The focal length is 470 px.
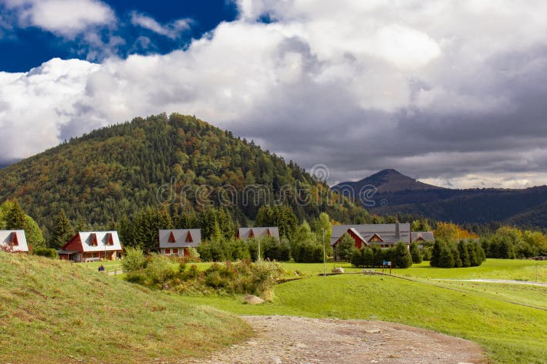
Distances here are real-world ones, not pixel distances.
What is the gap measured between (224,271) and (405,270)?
30591 mm

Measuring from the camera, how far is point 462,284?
136ft

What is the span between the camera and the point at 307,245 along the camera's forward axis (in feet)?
250

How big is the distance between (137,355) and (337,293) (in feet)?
72.1

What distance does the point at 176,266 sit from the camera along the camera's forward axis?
43583 mm

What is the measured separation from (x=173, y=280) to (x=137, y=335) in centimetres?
2205

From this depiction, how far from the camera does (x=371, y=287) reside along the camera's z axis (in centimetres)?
3489

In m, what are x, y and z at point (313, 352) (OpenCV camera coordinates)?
(1.51, 6.43, 17.55)

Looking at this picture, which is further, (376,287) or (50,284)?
(376,287)

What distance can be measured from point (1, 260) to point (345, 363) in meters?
15.5

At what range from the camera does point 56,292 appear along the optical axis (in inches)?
729

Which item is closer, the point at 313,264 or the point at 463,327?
the point at 463,327

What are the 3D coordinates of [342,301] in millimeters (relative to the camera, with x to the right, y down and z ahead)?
(4825, 8365, 32469)

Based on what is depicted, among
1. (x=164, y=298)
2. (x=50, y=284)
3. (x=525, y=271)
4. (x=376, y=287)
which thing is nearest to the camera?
(x=50, y=284)

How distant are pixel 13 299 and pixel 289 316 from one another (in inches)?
612

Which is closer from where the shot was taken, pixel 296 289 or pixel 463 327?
pixel 463 327

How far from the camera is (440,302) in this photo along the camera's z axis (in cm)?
3088

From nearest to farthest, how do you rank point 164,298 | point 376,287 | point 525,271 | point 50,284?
point 50,284, point 164,298, point 376,287, point 525,271

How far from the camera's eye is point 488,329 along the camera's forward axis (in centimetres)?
2616

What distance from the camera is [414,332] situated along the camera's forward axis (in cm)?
2287

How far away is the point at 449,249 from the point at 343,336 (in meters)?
51.0

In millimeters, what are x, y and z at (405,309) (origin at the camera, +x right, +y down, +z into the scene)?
(8542, 8265, 30169)

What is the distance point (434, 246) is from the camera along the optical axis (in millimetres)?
68087
